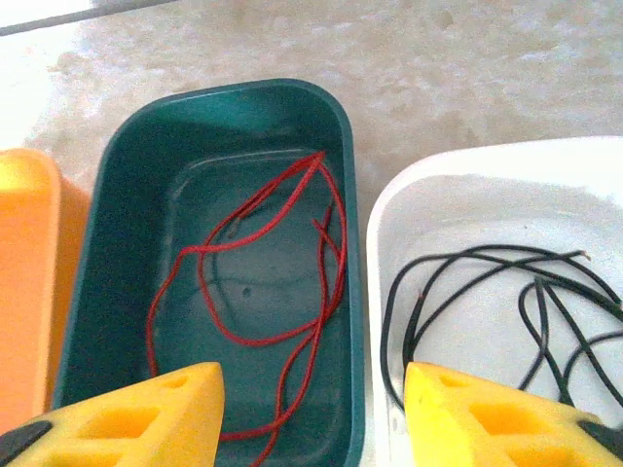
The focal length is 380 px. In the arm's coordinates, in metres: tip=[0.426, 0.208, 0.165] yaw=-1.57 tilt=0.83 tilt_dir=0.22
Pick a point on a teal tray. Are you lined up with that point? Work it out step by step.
Teal tray: at (98, 293)
Spot straight below the gripper: (356, 380)
Offset right in the image ~ -0.153 m
Offset up in the image ~ 0.048 m
Image right, in the arm's axes = (cos(yaw), sin(yaw)) = (cos(-1.57), sin(-1.57)) = (0.001, -1.000)
Image up, in the arm's axes = (-sin(yaw), cos(yaw)) = (1.000, 0.001)
Move = offset right * image right + offset up * image up = -0.153 * (0.001, -1.000) + 0.048 * (1.000, 0.001) = (0.048, 0.153) m
Target = tip + move = (0.426, 0.208) + (0.048, 0.153) = (0.474, 0.361) m
Length of the move = sqrt(0.048**2 + 0.153**2) = 0.160 m
Lined up (within 0.02 m)? 0.160 >= 0.02, so no
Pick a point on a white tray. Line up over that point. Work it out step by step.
White tray: at (389, 224)
Spot straight below the gripper: (356, 380)
Offset right in the image ~ 0.020 m
Offset up in the image ~ 0.081 m
Image right, in the arm's axes = (cos(yaw), sin(yaw)) = (cos(-1.57), sin(-1.57)) = (0.001, -1.000)
Image up, in the arm's axes = (-sin(yaw), cos(yaw)) = (1.000, 0.001)
Move = offset right * image right + offset up * image up = 0.020 * (0.001, -1.000) + 0.081 * (1.000, 0.001) = (0.081, -0.020) m
Target = tip + move = (0.426, 0.208) + (0.081, -0.020) = (0.507, 0.188) m
Length of the move = sqrt(0.081**2 + (-0.020)**2) = 0.083 m
Lined up to begin with (within 0.02 m)? 0.083 >= 0.02, so no
